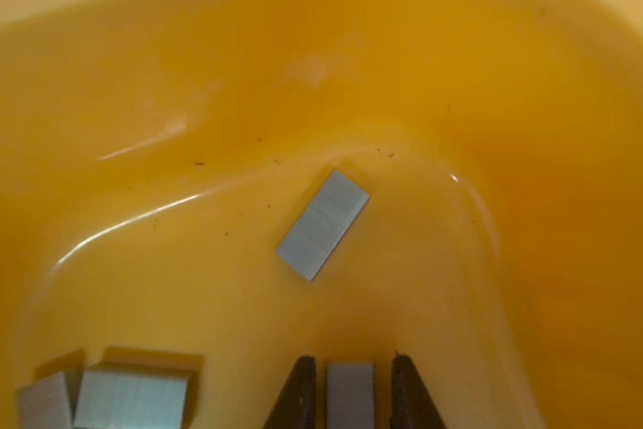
Camera frame question: should the TCP go up or down to point at the yellow tray seen at <578, 14>?

Up

Which way should I jog the tool to line it up with the yellow tray seen at <578, 14>, left or right?

Right

Determine how far the end effector tips are from the staple strip seen at <350, 422>. No need to be exact.

Around 1 cm

